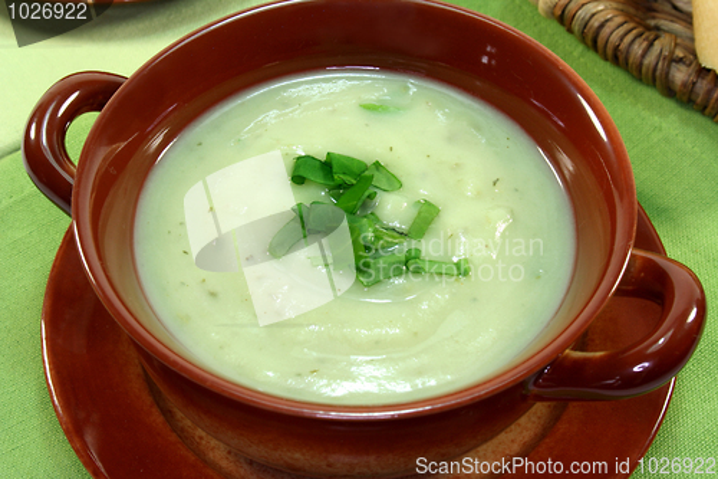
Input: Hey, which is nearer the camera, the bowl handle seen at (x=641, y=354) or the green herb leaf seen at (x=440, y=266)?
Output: The bowl handle
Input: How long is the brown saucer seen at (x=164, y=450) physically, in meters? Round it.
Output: 0.15 meters
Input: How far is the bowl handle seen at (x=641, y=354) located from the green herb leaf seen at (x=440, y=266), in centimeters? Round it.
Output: 6 centimeters
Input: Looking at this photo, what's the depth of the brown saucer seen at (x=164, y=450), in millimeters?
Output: 243 millimeters
